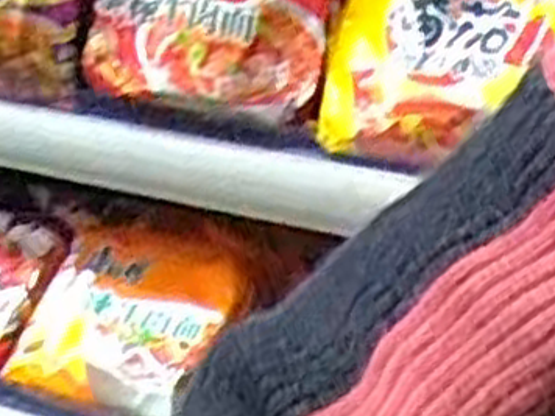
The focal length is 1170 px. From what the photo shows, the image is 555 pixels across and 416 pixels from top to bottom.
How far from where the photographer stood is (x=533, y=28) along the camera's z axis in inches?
24.22

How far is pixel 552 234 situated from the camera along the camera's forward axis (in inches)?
10.43

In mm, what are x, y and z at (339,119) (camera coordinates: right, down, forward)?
(34, -50, 657)

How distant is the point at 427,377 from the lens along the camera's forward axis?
0.910 feet

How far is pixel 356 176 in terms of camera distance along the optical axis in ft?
2.102

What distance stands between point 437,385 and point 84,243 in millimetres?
551

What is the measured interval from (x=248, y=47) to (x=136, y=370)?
0.223 metres

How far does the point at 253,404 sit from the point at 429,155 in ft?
1.146

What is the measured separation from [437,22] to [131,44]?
176mm

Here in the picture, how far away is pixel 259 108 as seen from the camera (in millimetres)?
660

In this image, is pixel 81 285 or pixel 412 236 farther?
pixel 81 285

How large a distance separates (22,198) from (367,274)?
581mm

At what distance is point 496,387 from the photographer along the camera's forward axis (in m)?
0.268

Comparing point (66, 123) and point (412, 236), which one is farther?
point (66, 123)

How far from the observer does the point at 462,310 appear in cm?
27.2

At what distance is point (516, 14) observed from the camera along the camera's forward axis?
62.2 centimetres

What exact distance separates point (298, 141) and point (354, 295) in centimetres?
35.8

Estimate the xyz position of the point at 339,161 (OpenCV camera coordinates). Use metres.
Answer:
(0.034, -0.026, 0.645)

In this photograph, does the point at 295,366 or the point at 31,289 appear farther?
the point at 31,289

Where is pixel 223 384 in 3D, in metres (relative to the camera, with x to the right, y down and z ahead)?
(-0.015, 0.048, 0.319)

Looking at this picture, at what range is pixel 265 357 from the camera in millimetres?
314

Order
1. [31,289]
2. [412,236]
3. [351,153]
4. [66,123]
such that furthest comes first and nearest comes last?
1. [31,289]
2. [66,123]
3. [351,153]
4. [412,236]

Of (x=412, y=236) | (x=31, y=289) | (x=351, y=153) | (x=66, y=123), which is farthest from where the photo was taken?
(x=31, y=289)
